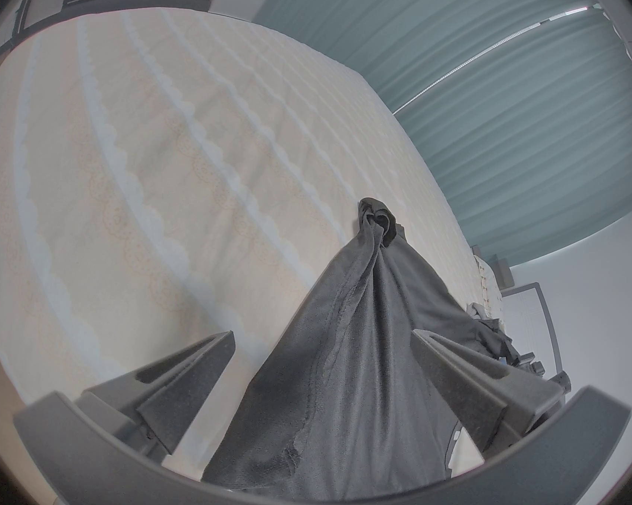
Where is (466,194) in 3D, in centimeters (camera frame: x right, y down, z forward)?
(115.4, -43.5, 119.7)

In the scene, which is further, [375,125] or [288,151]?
[375,125]

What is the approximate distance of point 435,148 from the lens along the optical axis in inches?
44.38

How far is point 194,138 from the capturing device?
5.32 inches

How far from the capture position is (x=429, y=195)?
0.67 m

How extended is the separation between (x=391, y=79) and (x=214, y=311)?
159.6cm

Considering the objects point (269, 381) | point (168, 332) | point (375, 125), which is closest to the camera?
point (168, 332)

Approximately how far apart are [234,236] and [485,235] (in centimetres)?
192.3

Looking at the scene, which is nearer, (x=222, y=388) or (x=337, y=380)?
(x=222, y=388)

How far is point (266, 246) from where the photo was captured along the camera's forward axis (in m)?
0.16

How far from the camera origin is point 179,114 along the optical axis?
12.9cm

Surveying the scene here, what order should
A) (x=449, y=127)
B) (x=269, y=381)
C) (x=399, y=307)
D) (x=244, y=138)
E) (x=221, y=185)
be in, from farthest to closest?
(x=449, y=127) > (x=399, y=307) > (x=244, y=138) > (x=221, y=185) > (x=269, y=381)

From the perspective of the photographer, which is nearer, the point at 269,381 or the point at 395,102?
the point at 269,381

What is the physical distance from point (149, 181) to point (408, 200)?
19.32 inches

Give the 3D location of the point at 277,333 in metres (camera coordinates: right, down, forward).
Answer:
(-0.029, 0.061, 0.139)

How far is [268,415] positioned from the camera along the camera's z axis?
10.6 cm

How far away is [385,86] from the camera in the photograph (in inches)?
39.77

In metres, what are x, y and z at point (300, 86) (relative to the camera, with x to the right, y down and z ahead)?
(-0.031, -0.315, 0.291)

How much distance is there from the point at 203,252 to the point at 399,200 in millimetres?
389

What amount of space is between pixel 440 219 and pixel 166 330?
807mm

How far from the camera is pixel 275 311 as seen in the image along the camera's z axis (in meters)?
0.14

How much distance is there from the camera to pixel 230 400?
0.10 metres

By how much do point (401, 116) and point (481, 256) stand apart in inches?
56.10
